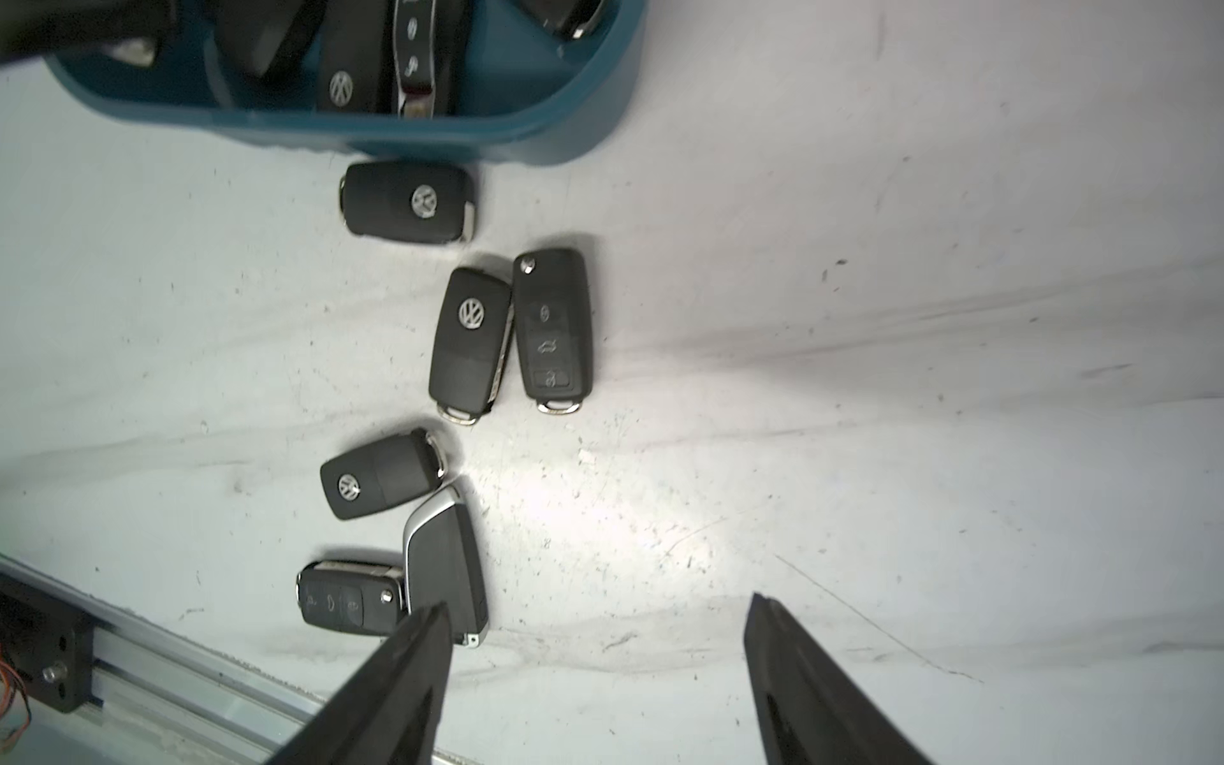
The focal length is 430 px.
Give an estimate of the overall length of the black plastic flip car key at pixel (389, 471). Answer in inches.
That's around 2.6in.
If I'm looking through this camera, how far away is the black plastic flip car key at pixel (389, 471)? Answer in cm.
Looks like 21.5cm.
